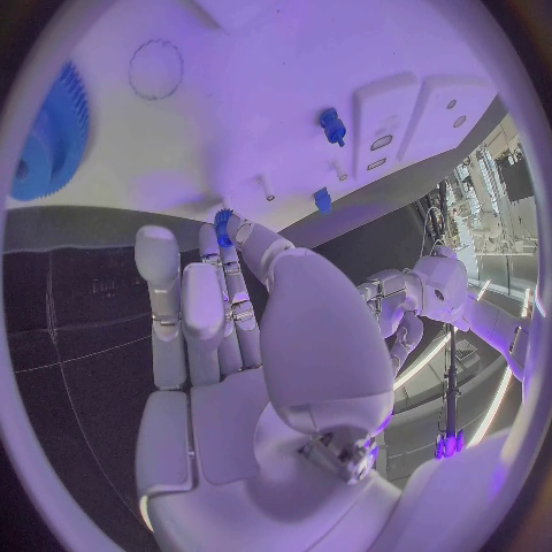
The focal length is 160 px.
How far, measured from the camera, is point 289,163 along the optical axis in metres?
0.126

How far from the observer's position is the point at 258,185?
0.143 m

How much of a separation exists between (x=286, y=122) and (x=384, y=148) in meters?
0.114

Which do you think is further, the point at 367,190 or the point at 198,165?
the point at 367,190

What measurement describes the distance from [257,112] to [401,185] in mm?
346

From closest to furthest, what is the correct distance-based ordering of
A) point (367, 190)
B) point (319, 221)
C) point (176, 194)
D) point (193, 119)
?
point (193, 119), point (176, 194), point (367, 190), point (319, 221)

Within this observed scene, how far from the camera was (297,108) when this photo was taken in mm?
75

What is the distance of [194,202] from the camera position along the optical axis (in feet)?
0.422

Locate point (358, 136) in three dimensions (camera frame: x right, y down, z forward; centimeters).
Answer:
(7.4, -9.5, 9.8)

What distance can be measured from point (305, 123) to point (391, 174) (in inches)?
8.26

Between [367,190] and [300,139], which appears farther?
[367,190]

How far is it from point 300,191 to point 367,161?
85 millimetres

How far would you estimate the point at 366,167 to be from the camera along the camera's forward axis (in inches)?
5.63

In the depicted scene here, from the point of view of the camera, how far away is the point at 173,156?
0.247 ft

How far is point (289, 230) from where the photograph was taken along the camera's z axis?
31.9 cm

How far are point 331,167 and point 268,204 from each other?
0.082m

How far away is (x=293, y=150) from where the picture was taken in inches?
4.36

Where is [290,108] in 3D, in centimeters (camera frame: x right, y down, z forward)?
(1.2, -8.3, 7.4)

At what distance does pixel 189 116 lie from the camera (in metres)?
0.058

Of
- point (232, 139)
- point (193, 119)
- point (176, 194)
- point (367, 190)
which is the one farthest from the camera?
point (367, 190)

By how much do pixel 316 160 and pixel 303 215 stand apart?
0.134 metres

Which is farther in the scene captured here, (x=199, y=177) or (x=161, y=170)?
(x=199, y=177)

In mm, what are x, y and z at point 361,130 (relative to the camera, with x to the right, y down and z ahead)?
(73, -94, 91)
